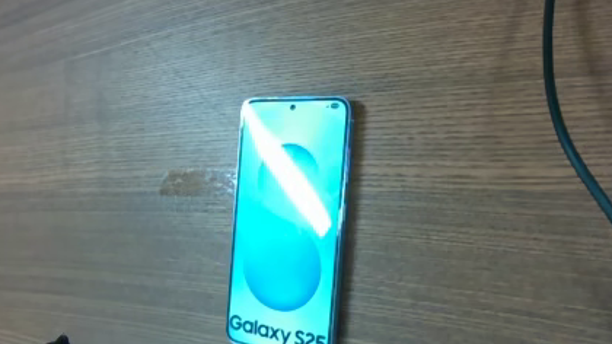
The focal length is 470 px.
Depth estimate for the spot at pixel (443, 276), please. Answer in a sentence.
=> The z-distance from the camera to the spot at pixel (443, 276) is 23.3 cm.
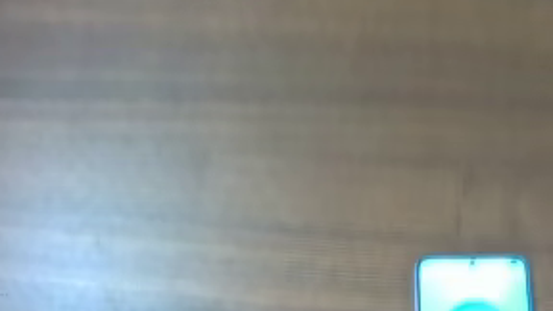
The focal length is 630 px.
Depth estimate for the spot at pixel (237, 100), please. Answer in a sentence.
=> The z-distance from the camera to the spot at pixel (237, 100) is 43.4 cm.
